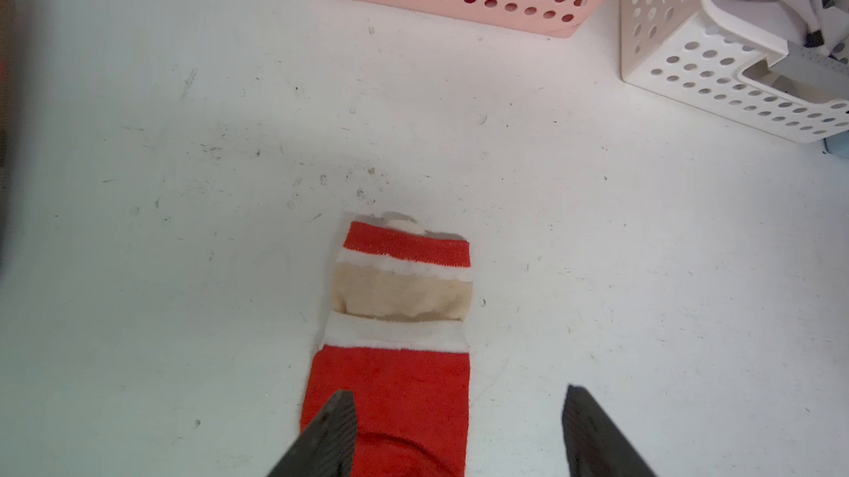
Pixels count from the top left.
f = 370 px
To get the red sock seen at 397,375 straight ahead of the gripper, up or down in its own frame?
Down.

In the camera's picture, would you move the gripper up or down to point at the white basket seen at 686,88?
Up.

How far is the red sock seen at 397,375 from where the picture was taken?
0.191 m.

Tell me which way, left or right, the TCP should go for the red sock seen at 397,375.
Left.

